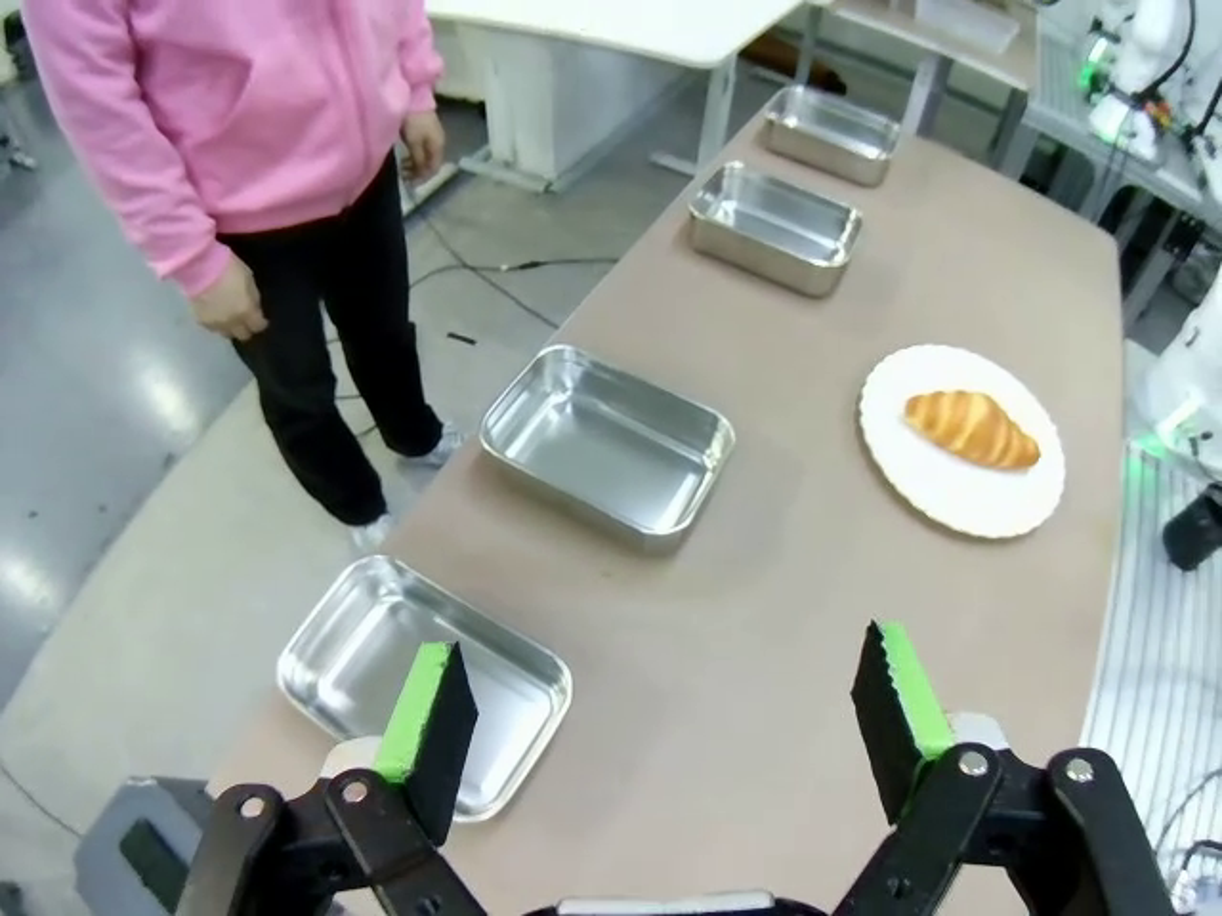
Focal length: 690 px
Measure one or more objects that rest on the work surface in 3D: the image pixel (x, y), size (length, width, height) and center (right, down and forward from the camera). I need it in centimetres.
rectangular metal tray: [636, 458]; [18.5, 13.8, 5.3]; [-0.8, -0.6, 56.6] cm

